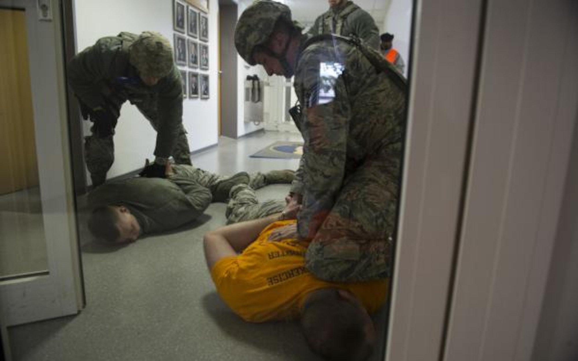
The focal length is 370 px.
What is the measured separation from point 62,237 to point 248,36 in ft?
2.60

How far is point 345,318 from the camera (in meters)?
0.82

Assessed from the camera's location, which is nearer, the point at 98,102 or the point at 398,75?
the point at 398,75

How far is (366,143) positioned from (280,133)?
3.33m

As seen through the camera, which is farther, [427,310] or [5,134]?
[5,134]

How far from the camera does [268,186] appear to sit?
8.87 ft

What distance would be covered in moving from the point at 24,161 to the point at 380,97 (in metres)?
0.96

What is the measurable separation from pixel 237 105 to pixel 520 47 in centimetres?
512

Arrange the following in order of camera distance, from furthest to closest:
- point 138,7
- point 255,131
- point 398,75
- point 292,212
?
1. point 255,131
2. point 138,7
3. point 292,212
4. point 398,75

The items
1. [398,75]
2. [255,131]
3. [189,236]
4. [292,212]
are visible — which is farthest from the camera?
[255,131]

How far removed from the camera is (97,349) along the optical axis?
0.92 m

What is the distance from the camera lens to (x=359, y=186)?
1.09 m

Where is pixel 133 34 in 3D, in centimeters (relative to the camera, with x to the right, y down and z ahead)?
(-93, -88, 221)

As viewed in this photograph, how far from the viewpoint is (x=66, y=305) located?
1.03m

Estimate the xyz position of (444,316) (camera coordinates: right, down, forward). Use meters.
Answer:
(0.18, 0.16, 0.43)

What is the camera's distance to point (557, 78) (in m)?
0.38

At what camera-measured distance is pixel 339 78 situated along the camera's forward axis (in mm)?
1061

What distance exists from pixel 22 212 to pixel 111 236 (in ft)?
2.10

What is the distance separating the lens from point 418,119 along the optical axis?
0.39 m

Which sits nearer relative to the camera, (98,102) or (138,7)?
(98,102)

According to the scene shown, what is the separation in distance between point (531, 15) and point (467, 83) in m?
0.09

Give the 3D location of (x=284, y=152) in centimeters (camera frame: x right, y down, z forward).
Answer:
(-5, -31, 407)

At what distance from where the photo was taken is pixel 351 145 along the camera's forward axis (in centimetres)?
115
